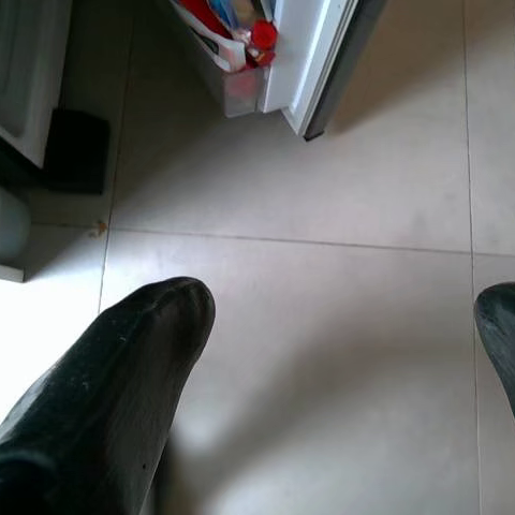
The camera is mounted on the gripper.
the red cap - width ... 2.7 cm.
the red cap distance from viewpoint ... 44.9 cm.
